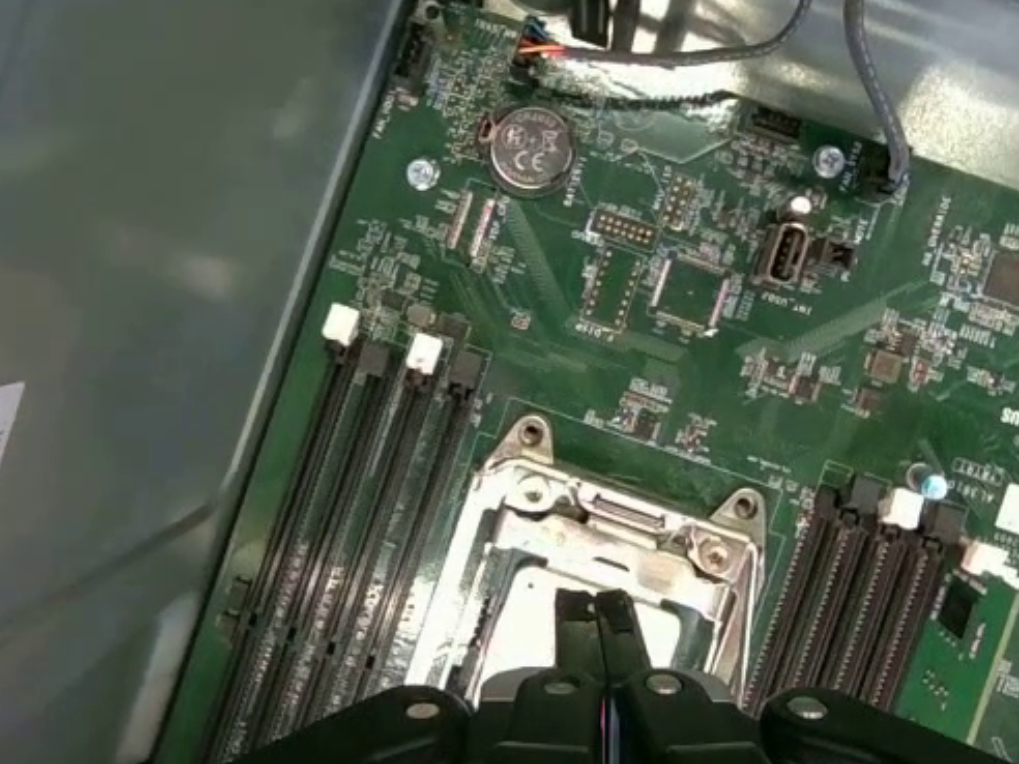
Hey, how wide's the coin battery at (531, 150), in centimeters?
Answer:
Around 2.1 cm across.
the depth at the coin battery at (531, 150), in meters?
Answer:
Its depth is about 0.198 m.
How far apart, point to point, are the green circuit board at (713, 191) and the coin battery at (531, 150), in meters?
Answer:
Around 0.046 m, point to point.
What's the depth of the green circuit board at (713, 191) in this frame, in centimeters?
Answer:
Depth: 20.3 cm.
